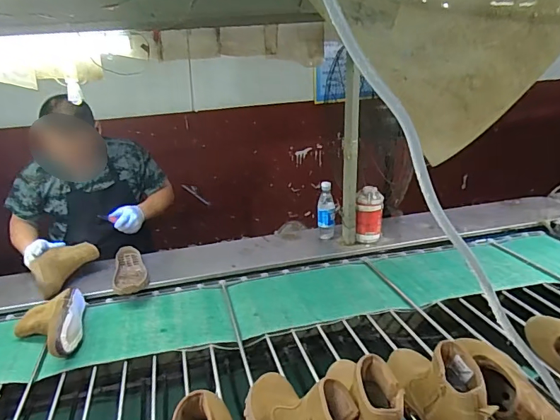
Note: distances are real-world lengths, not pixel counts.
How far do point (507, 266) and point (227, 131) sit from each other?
1.69m

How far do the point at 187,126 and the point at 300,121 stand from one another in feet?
2.35

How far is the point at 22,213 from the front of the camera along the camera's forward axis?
4.975ft

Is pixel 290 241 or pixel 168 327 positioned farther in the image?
pixel 290 241

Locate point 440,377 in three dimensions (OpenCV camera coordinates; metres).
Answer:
(0.263, 0.276, 0.724)

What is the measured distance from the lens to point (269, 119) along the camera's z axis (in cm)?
262.9

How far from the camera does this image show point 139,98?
220.1cm

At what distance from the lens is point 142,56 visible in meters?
1.12

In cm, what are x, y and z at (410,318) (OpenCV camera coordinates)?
(34.7, 29.1, 116.9)

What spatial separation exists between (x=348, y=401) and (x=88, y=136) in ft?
4.08

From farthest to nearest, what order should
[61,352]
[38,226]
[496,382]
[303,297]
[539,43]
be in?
[38,226]
[303,297]
[61,352]
[496,382]
[539,43]

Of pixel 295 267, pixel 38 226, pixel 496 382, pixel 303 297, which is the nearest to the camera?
pixel 496 382

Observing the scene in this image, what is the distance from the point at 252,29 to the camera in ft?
4.01

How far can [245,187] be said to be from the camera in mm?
2746

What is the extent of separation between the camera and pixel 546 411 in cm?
73.1

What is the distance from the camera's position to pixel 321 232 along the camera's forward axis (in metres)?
1.56

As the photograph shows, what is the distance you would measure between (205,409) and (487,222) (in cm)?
139.1

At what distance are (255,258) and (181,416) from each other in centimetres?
84.1

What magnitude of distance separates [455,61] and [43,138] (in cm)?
133.0

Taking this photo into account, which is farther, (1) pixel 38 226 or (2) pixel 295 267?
(1) pixel 38 226

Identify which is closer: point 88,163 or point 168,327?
point 168,327

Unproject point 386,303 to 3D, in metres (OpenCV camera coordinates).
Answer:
(0.295, 0.262, 1.217)

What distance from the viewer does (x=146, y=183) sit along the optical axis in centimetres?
165.3
